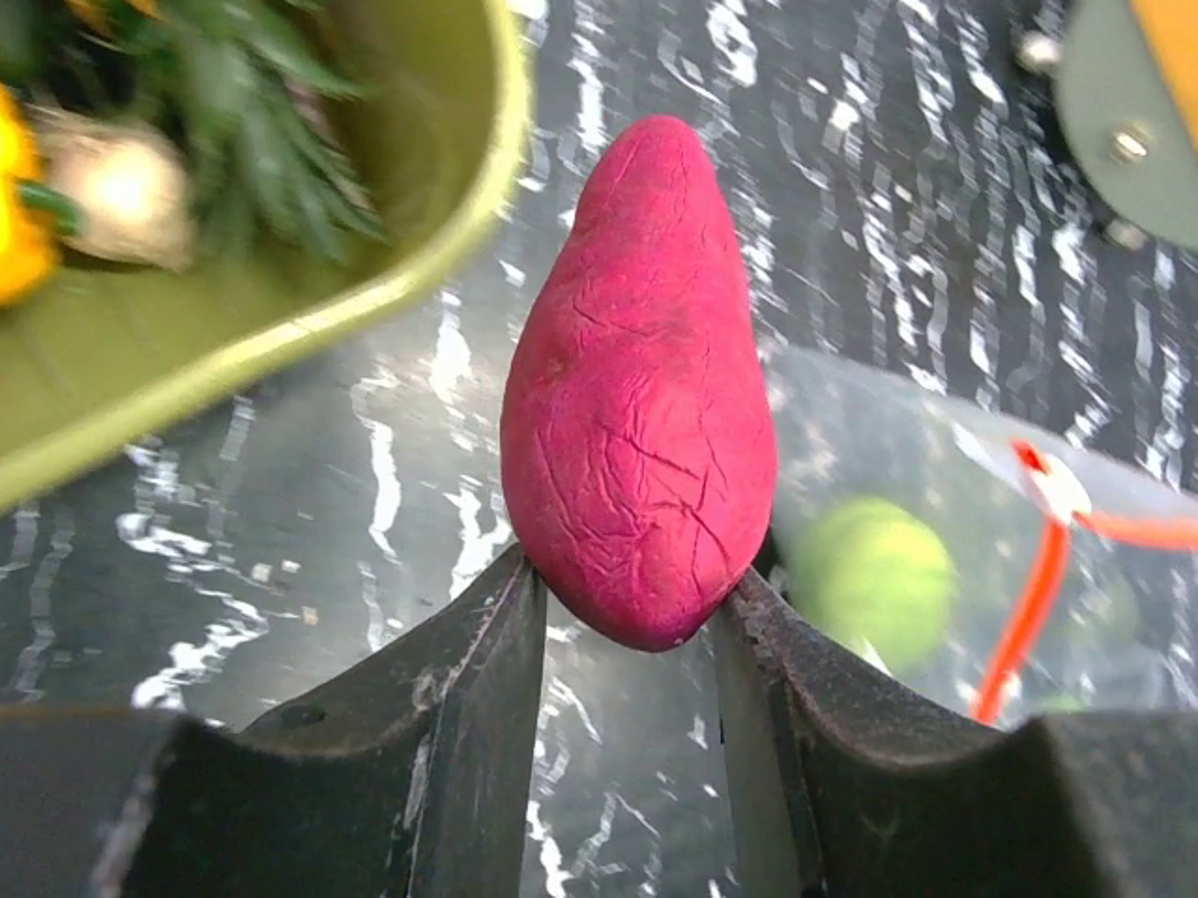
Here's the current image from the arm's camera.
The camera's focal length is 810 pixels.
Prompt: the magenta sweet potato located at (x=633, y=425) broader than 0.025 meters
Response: Yes.

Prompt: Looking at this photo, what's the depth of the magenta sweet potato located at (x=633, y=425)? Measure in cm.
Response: About 12 centimeters.

